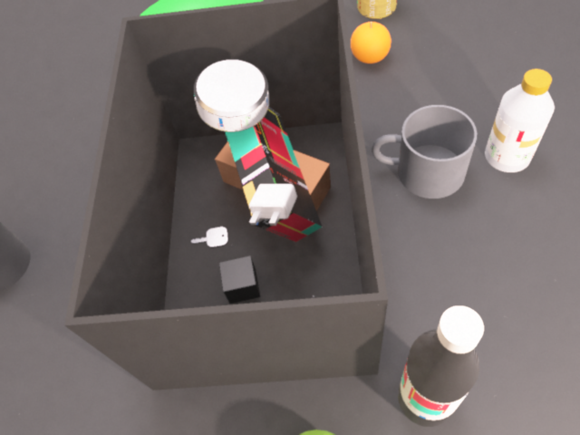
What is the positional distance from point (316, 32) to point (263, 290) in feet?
1.068

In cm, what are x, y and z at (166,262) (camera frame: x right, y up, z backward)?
(-16.1, -5.8, -68.8)

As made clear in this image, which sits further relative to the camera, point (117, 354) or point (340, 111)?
point (340, 111)

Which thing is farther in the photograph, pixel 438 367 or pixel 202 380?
pixel 202 380

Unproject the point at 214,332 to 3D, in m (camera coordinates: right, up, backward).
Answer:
(-0.065, -0.099, -0.455)

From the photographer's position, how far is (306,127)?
792 mm

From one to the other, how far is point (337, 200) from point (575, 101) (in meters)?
0.381

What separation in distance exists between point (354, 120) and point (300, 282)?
238 millimetres

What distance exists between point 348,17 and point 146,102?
1.395 ft

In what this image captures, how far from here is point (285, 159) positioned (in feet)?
2.132

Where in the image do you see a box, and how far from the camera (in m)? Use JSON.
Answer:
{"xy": [274, 166], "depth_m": 0.607}

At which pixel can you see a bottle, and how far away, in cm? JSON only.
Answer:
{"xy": [441, 368], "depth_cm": 42.4}

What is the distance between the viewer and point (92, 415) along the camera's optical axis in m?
0.607

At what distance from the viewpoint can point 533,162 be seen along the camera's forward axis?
720 millimetres

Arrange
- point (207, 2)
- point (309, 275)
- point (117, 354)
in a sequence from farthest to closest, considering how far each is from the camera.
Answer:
point (207, 2) > point (309, 275) > point (117, 354)

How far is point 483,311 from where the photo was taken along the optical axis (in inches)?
24.46

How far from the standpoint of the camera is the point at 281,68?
69.5 cm

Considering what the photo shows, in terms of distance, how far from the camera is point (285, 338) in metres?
0.478

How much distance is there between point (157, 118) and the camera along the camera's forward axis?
70.6 centimetres
